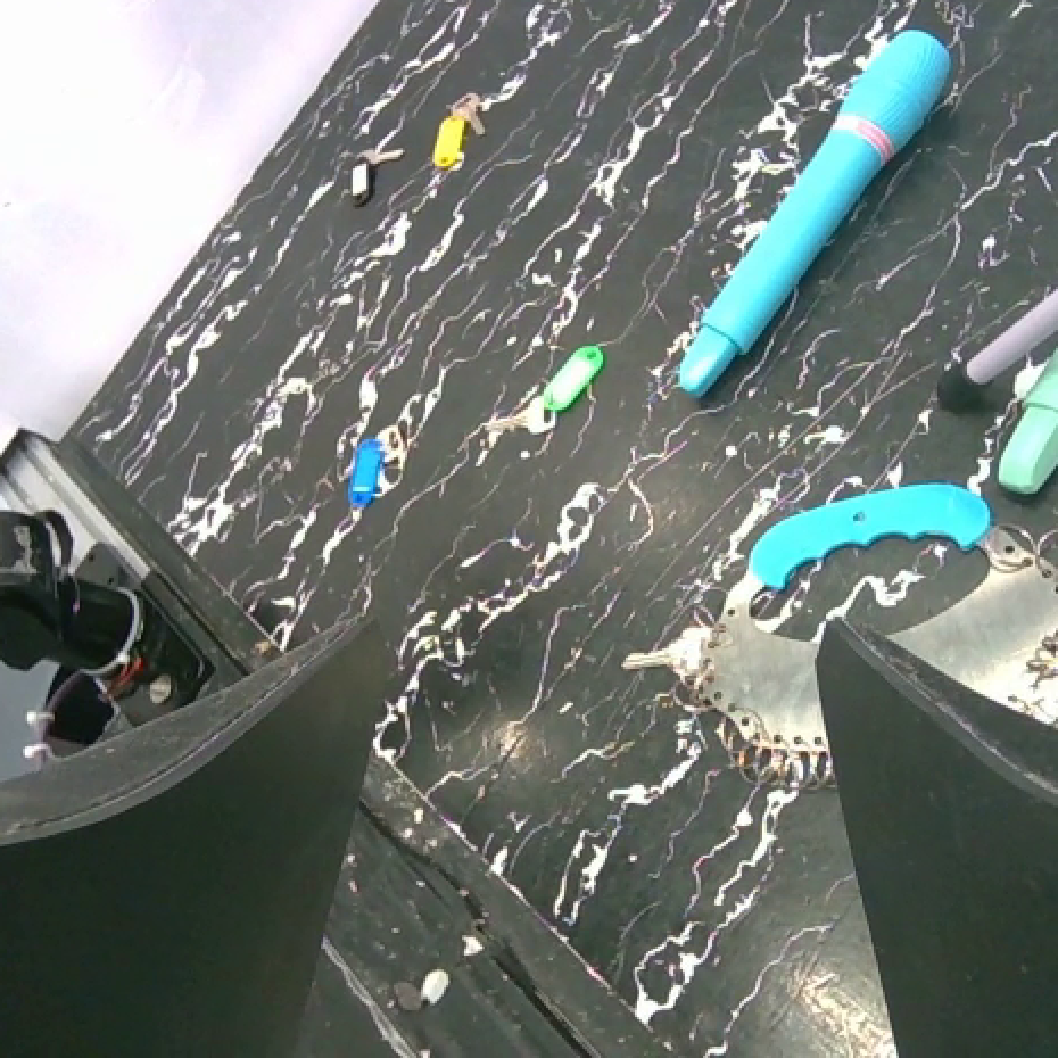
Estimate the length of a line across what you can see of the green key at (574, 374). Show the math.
Physical size: about 4.9 cm
Edges: (549, 407), (597, 347)
Size in the image = sqrt((597 - 549)^2 + (407 - 347)^2) = 77 px
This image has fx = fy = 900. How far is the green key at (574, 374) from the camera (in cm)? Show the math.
Distance = focal length * physical size / size in the image = 900 * 4.9 / 77 = 57.3 cm
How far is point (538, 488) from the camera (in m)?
0.545
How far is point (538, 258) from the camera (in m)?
0.618
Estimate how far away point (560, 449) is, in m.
0.549
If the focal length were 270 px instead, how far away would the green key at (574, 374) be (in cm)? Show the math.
Distance = focal length * physical size / size in the image = 270 * 4.9 / 77 = 17.2 cm
